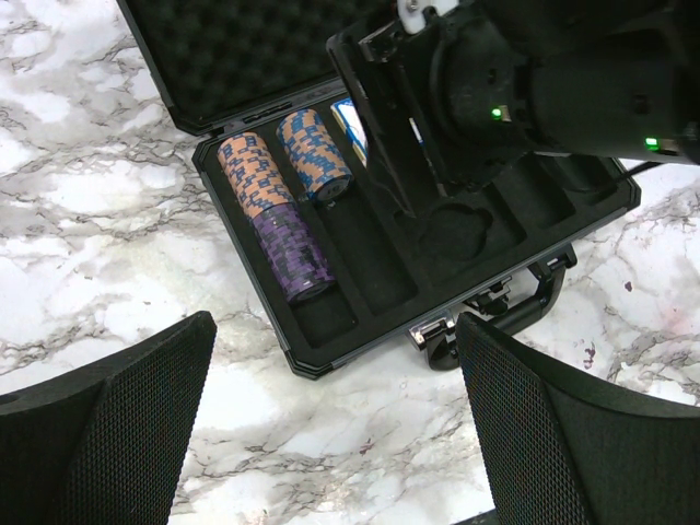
Depth to the surface at column 273, row 193, please.
=> 31.9 cm
Depth to the surface at column 569, row 118, please.
=> 14.3 cm
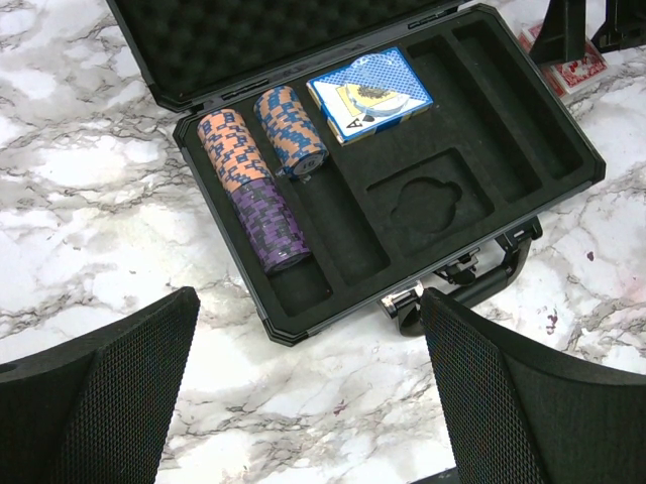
Depth to the surface at column 165, row 223, please.
=> 36.1 cm
Depth to the surface at column 620, row 289, please.
=> 39.2 cm
